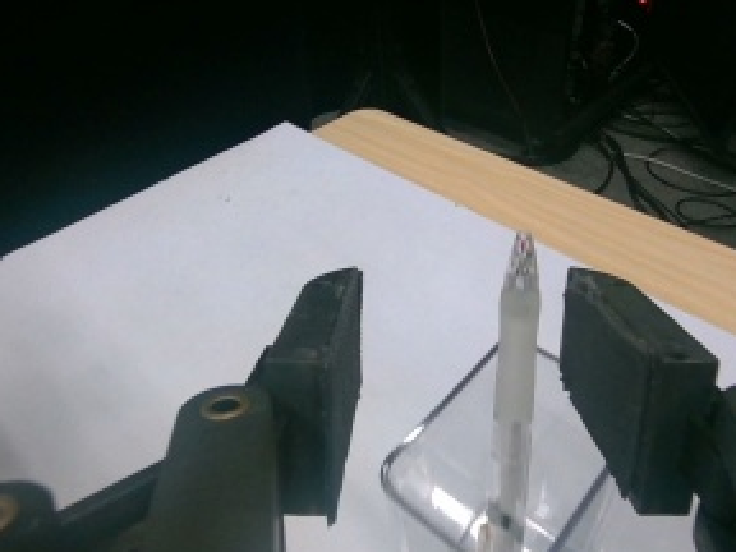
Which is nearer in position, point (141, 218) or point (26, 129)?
point (141, 218)

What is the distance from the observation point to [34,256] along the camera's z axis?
0.396 m

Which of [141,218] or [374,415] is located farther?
[141,218]

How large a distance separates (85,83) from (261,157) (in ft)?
2.079

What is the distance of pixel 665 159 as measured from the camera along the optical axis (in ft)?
4.773

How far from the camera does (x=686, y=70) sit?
1.500 m

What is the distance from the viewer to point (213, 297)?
13.55 inches

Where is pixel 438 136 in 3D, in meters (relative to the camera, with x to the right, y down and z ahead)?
(0.064, -0.124, 0.494)

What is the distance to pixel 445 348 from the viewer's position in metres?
0.293

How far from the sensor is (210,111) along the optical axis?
114.1cm

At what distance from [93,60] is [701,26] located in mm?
1462

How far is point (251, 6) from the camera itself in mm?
1136

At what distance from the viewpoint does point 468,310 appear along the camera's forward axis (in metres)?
0.311

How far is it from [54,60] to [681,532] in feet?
3.298

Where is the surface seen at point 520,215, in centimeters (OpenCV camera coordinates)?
(11.1, -4.4, 39.7)

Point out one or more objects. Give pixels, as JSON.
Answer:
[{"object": "pen", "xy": [514, 359]}, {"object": "clear holder", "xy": [435, 479]}]

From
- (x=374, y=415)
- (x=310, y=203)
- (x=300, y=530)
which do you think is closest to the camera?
(x=300, y=530)

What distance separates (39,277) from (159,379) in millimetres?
140
